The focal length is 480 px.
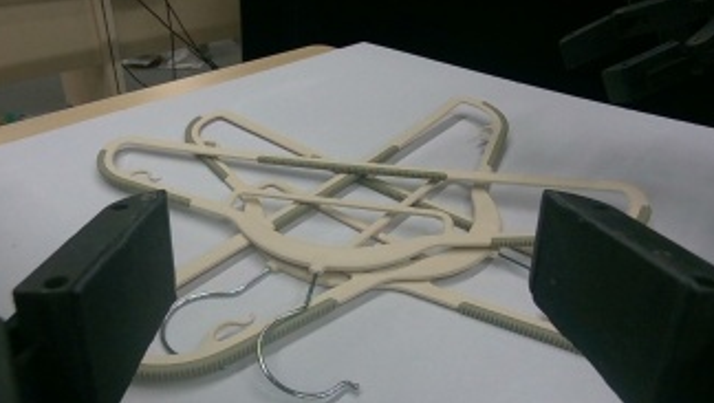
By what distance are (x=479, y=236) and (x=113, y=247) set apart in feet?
0.924

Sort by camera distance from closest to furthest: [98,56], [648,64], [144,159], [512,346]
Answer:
[512,346] → [648,64] → [144,159] → [98,56]

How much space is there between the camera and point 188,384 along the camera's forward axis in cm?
21.8

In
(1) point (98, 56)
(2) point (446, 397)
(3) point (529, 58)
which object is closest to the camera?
(2) point (446, 397)

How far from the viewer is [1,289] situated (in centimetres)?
25.6

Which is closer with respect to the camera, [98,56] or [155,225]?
[155,225]

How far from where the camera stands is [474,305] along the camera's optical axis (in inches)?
10.82

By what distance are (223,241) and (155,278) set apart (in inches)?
9.00

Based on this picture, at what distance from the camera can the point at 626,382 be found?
78mm

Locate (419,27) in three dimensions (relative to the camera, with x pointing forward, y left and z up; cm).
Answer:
(120.8, -15.7, 44.2)

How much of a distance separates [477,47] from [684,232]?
848mm

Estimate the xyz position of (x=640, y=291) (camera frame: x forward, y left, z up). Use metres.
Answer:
(0.075, -0.042, -0.013)

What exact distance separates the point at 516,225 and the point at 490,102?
0.793 feet

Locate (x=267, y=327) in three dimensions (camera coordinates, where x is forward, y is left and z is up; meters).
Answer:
(0.248, 0.047, -0.065)

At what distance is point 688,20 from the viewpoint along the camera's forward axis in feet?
1.081

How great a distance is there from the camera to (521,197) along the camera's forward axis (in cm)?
38.0

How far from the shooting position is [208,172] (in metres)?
0.381

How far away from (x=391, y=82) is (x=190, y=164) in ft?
0.944

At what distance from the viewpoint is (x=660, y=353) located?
7.2cm

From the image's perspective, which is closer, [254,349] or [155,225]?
[155,225]

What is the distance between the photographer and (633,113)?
54.3cm

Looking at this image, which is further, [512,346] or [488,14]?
[488,14]

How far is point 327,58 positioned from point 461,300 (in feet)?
1.531
